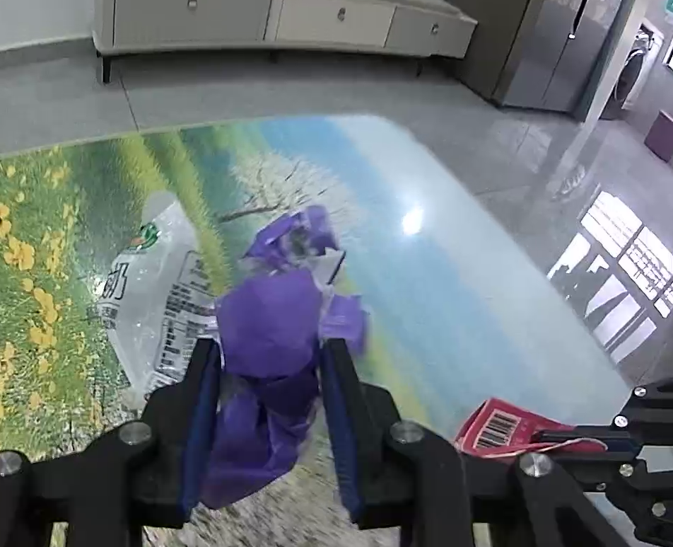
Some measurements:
the depth at the spot at pixel (x=371, y=141)? 44.0cm
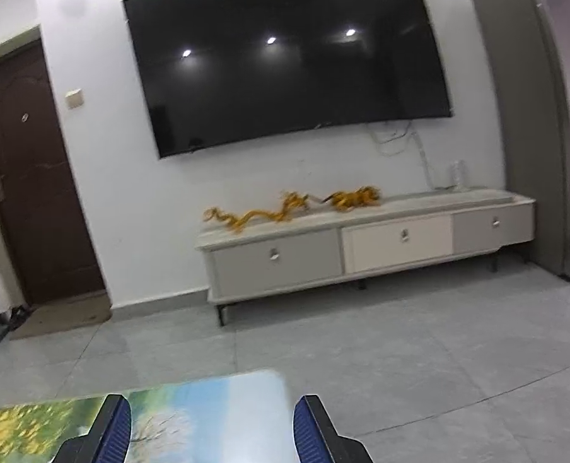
the depth at the spot at pixel (x=104, y=110)? 179.5cm
